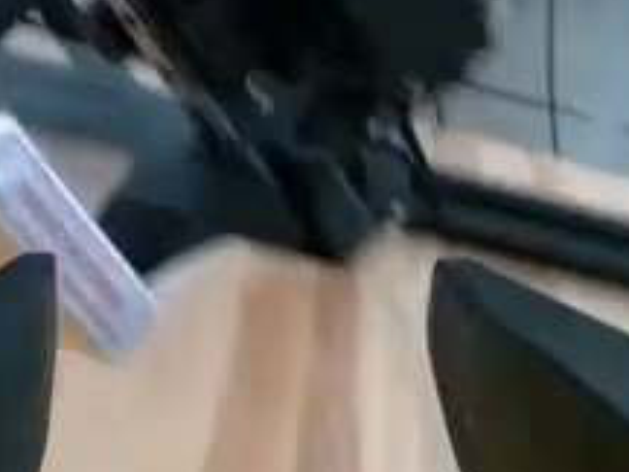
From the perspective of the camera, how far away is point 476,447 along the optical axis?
10.0 centimetres

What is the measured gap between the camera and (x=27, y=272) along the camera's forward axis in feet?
0.32

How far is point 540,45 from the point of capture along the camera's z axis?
3543 millimetres

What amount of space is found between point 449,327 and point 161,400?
0.42m

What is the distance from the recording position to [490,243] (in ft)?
2.35

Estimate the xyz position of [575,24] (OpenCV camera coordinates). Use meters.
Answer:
(1.004, -0.835, 3.845)

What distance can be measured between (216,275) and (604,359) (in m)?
0.53

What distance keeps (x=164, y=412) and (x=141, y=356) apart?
40mm

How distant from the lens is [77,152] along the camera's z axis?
2.164 feet

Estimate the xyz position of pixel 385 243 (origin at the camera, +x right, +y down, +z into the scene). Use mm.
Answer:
(47, 4, 692)

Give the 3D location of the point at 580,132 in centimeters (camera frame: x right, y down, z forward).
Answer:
(78.9, -32.1, 300.8)

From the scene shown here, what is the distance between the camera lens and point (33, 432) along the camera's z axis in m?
0.09

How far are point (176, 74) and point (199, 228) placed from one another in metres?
0.05

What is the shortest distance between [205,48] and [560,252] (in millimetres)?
505

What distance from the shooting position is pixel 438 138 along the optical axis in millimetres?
834

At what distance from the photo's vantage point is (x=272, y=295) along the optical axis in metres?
0.60

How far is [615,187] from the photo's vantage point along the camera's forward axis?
84.0 centimetres
